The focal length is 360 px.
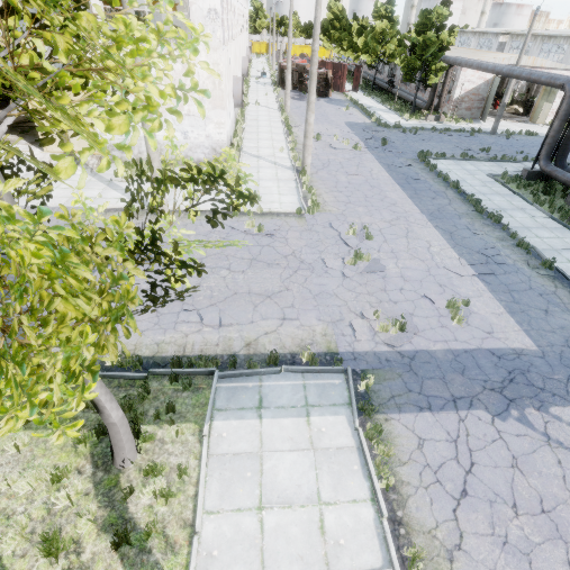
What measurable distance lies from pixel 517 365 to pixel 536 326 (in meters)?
2.12

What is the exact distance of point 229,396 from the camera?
312 inches

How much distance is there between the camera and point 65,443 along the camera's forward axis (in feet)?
22.8

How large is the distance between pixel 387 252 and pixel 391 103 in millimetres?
33745

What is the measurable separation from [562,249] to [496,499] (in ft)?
40.3

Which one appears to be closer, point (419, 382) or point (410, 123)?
point (419, 382)

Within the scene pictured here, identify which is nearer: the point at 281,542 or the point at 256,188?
the point at 281,542

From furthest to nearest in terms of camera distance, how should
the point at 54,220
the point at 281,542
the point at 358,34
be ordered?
the point at 358,34
the point at 54,220
the point at 281,542

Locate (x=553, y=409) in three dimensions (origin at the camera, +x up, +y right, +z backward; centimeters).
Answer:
(-286, 615, -789)

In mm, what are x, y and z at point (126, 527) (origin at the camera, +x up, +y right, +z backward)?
(-3747, -2427, -5610)

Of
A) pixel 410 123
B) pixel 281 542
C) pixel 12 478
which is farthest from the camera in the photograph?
pixel 410 123

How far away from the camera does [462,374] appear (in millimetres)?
8650

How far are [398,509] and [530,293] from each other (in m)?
9.01

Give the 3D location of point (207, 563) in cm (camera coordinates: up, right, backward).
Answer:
(-423, -116, -546)

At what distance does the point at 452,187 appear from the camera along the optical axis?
19.5 meters

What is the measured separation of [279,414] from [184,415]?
195 cm

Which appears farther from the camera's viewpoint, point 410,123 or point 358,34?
point 358,34

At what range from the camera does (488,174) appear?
21.5 m

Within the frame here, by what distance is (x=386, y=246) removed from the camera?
13757mm

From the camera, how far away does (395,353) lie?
30.0 feet

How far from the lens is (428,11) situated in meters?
30.8

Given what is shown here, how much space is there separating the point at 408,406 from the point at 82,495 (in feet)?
21.2

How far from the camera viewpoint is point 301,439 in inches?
282
